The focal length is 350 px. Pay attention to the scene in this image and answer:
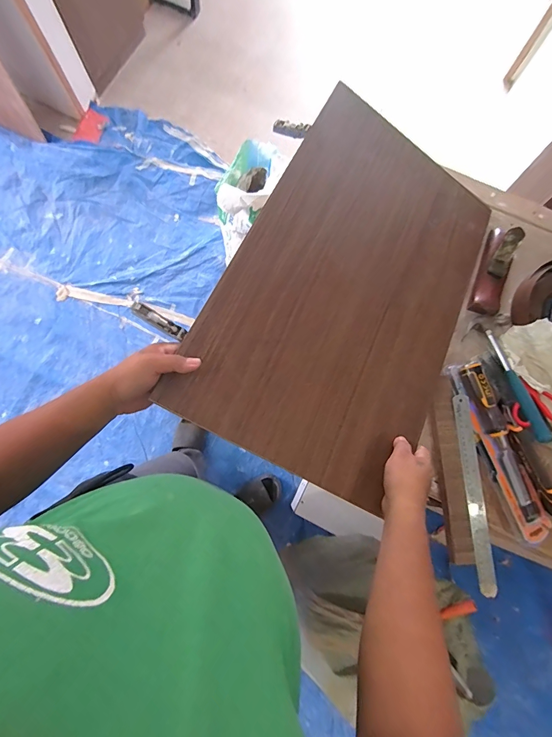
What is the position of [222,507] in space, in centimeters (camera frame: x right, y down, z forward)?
(-5.5, 14.1, 35.7)

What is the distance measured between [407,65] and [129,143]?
1514mm

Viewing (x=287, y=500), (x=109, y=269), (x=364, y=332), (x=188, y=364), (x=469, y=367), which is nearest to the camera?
(x=188, y=364)

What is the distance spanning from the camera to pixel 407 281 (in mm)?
608

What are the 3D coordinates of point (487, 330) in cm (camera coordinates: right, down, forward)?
(39.7, -7.1, 65.5)

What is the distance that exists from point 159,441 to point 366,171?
3.705ft

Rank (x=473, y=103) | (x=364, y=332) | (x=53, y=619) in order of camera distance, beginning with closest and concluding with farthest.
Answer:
(x=53, y=619)
(x=364, y=332)
(x=473, y=103)

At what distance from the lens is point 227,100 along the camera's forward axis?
5.335ft

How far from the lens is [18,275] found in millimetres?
1453

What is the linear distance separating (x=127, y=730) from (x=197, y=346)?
1.180ft

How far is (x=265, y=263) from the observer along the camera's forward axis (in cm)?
52.1

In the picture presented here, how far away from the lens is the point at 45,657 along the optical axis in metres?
0.168

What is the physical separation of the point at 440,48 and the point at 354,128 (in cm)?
196.8

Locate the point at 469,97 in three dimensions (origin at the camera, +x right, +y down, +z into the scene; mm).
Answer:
(1005, -1404, 1814)

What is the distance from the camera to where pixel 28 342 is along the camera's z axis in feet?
4.620

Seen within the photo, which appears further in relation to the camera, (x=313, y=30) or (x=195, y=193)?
(x=313, y=30)

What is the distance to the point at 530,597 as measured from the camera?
47.26 inches

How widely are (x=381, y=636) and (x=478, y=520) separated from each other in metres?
0.333

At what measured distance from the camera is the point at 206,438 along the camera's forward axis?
1322 millimetres

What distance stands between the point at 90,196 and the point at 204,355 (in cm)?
146.6

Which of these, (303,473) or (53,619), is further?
(303,473)

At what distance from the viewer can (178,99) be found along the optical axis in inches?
64.14

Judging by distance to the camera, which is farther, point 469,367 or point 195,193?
point 195,193
